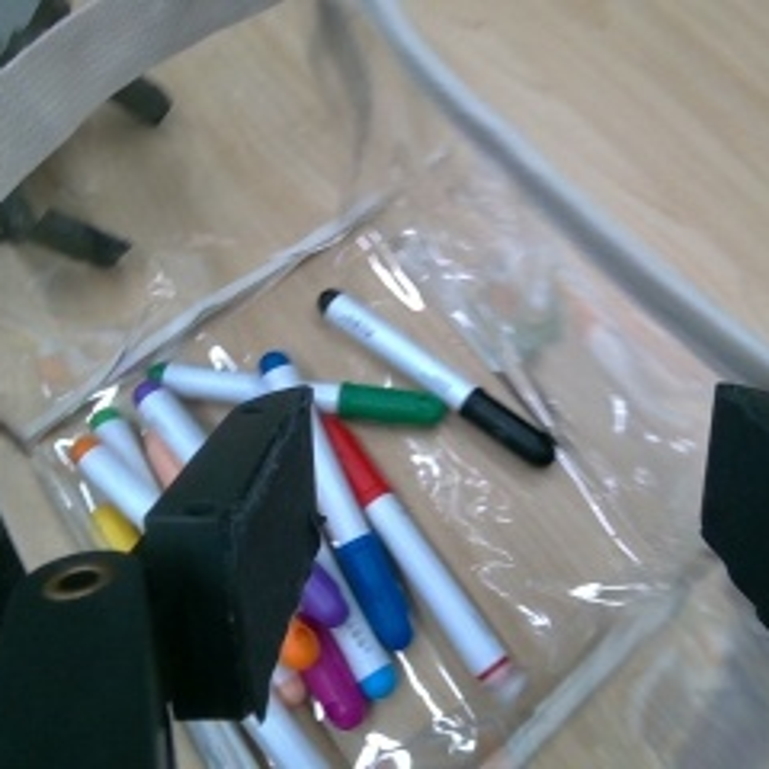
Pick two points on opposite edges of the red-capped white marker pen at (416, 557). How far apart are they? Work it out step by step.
Physical size ≈ 14.0 cm
Opposite edges: (321, 418), (511, 695)
Size in the image = sqrt((511 - 321)^2 + (695 - 418)^2) = 336 px
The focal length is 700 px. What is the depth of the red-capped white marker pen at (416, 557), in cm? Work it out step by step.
Distance from the camera = focal length * physical size / size in the image = 700 * 14.0 / 336 = 29.2 cm
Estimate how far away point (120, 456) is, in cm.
30.8
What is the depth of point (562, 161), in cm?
38.4
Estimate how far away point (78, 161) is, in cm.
38.5
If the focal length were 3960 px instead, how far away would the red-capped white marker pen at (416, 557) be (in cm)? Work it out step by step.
Distance from the camera = focal length * physical size / size in the image = 3960 * 14.0 / 336 = 165.0 cm
